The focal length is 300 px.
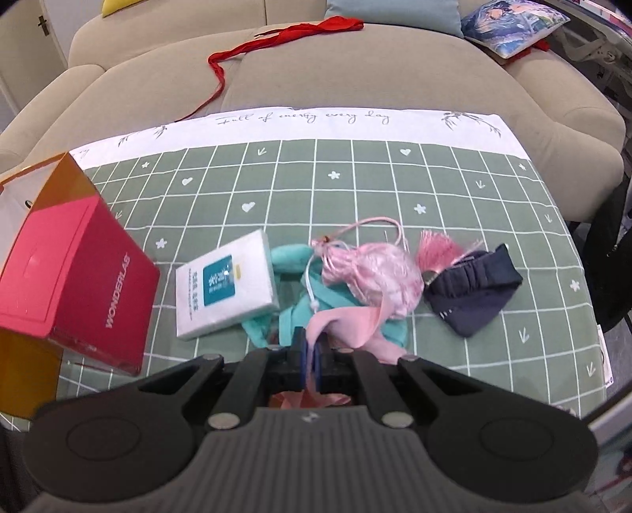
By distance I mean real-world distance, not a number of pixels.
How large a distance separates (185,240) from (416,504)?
311 millimetres

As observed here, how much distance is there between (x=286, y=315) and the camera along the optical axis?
0.213 m

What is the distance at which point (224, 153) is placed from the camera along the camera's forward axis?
36.8cm

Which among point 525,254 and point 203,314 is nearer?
point 203,314

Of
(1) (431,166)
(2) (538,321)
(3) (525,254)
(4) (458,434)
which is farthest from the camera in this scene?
(1) (431,166)

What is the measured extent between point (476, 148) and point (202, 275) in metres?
0.391

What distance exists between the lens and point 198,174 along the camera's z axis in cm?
35.1

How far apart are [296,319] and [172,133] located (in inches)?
15.34

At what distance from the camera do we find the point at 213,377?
3.28 inches

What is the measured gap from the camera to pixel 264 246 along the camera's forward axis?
0.233 m

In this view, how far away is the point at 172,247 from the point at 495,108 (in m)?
0.595

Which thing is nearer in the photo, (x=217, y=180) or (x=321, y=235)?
(x=321, y=235)

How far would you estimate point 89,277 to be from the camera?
0.171 metres

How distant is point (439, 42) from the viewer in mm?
571

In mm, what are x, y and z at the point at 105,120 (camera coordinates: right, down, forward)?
(-478, -337, 503)

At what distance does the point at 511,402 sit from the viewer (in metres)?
0.061

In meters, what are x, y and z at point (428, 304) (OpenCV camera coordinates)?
(0.103, 0.034, 0.246)
